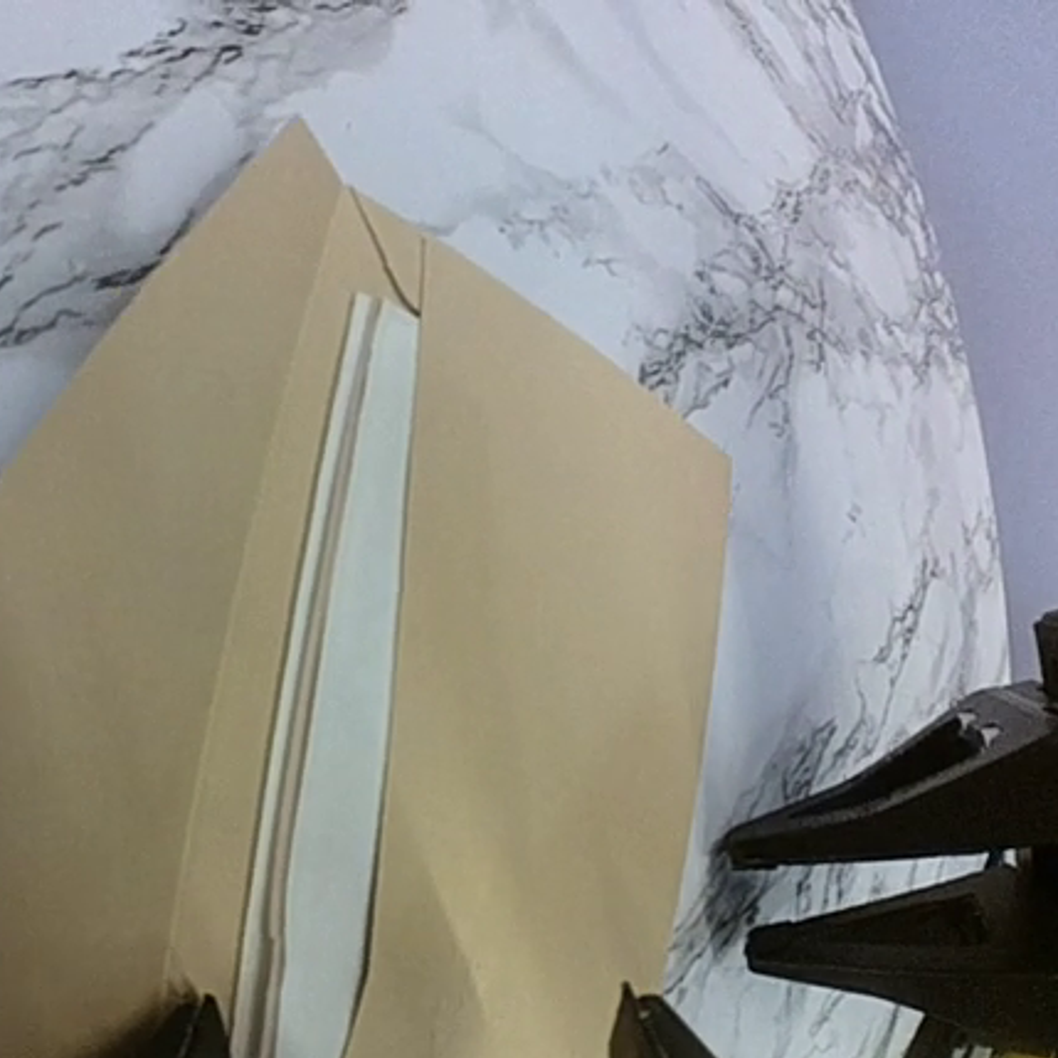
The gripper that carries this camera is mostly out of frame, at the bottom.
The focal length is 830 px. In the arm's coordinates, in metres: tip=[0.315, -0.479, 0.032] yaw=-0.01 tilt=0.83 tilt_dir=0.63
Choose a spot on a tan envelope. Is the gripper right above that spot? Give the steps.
Tan envelope: pixel (6, 869)
Spot straight below the gripper: (333, 997)
Offset right in the image ≈ -0.042 m
Offset up in the image ≈ 0.026 m
Image right, in the arm's axes = (cos(yaw), sin(yaw)) = (cos(-0.01), sin(-0.01)) = (1.000, -0.010)
Image up, in the arm's axes = (-sin(yaw), cos(yaw)) = (0.010, 1.000)
Move = offset right · image right + offset up · image up = -0.042 · (1.000, -0.010) + 0.026 · (0.010, 1.000) = (-0.042, 0.026) m
Target = tip + move = (0.315, -0.479) + (-0.042, 0.026) = (0.273, -0.453) m
Length of the move = √((-0.042)² + 0.026²) = 0.049 m
Lined up (within 0.02 m)? 0.049 ≥ 0.02, so no
